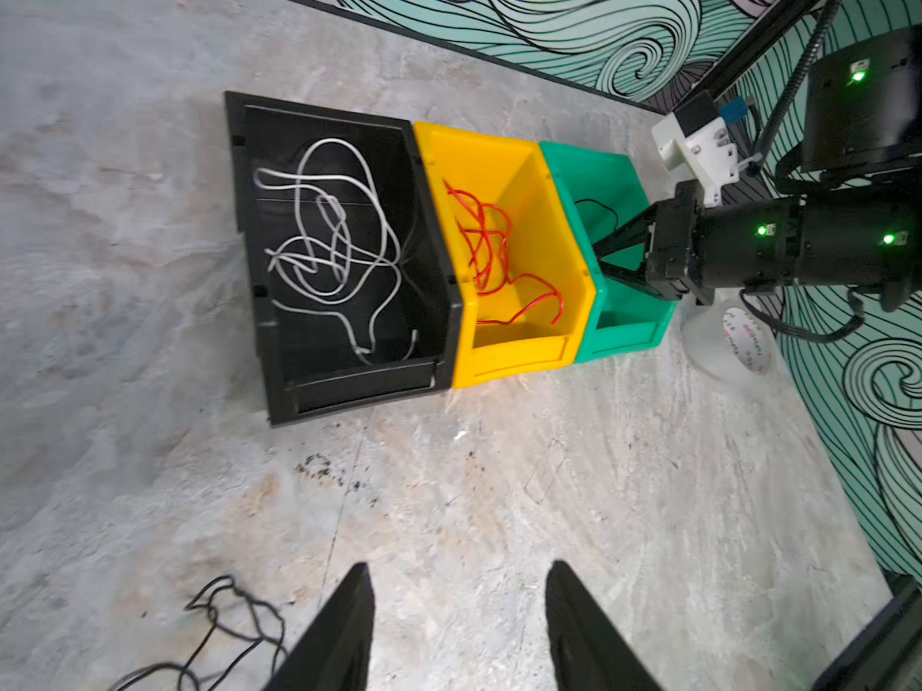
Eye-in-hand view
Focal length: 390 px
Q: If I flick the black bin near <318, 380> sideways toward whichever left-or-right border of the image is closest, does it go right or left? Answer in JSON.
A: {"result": "left"}
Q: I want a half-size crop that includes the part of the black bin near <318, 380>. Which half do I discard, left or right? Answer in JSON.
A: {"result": "right"}
